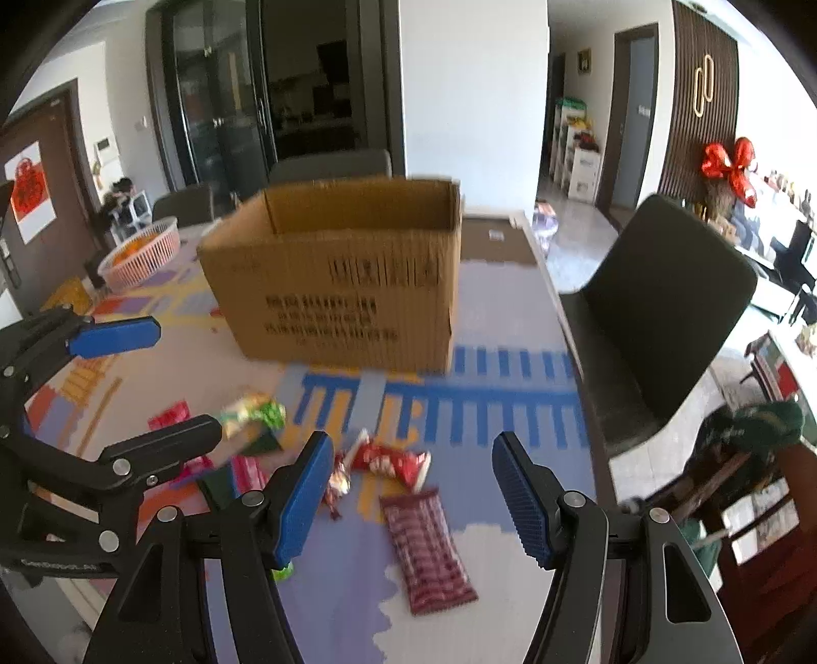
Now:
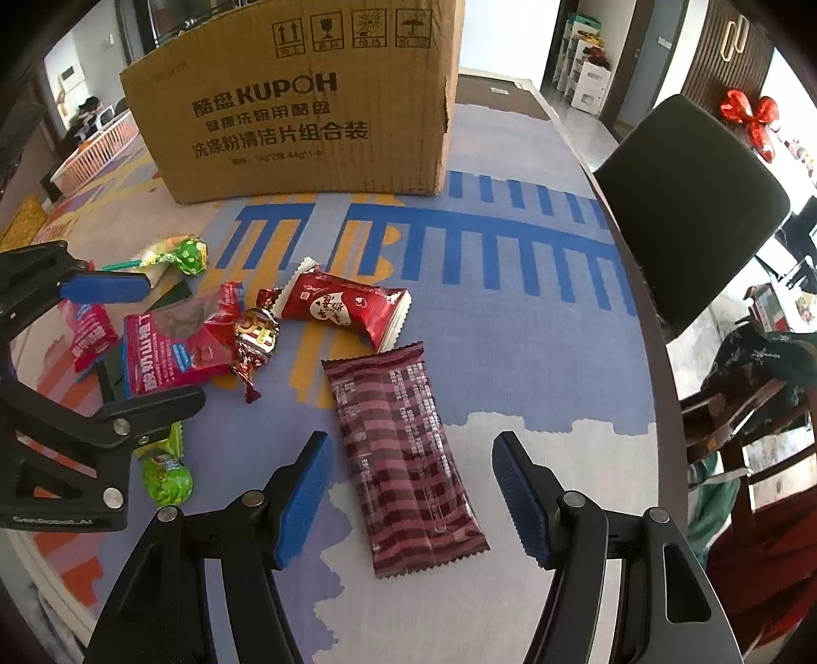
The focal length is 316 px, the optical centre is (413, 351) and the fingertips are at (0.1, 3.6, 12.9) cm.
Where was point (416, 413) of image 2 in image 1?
[435, 526]
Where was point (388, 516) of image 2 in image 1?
[420, 582]
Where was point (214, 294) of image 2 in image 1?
[296, 445]
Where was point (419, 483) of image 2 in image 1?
[437, 564]
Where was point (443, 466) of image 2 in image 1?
[451, 554]
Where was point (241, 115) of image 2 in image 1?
[304, 313]
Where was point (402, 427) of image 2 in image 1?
[427, 534]
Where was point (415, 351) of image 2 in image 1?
[434, 490]
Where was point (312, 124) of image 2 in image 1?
[359, 328]
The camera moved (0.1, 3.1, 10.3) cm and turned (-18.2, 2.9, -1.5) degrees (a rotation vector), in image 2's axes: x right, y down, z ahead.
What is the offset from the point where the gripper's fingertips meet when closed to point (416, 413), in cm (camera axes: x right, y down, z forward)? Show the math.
Same point in image 1: (435, 526)
Lens distortion: too large to triangulate
Depth ≈ 12.7 cm
Right of the camera = (x - centre x) * depth / focal length = (416 - 413) * 12.7 / 316 = 0.1 cm
Down from the camera = (y - centre y) * depth / focal length = (413 - 351) * 12.7 / 316 = 2.5 cm
Offset = (right, down, depth) - fingertips = (0.1, 2.5, 12.7) - (0.1, 3.6, 12.9) = (0.0, -1.1, -0.2) cm
Between the fingers? maybe
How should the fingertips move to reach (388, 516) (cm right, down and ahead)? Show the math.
Same point in image 1: (420, 582)
Lens distortion: too large to triangulate
Depth ≈ 10.9 cm
Right of the camera ≈ -0.9 cm
Down from the camera ≈ 6.3 cm
Offset = (right, down, depth) - fingertips = (-0.9, 6.3, 10.9) - (0.1, 3.6, 12.9) = (-1.0, 2.7, -2.0) cm
Between the fingers? no
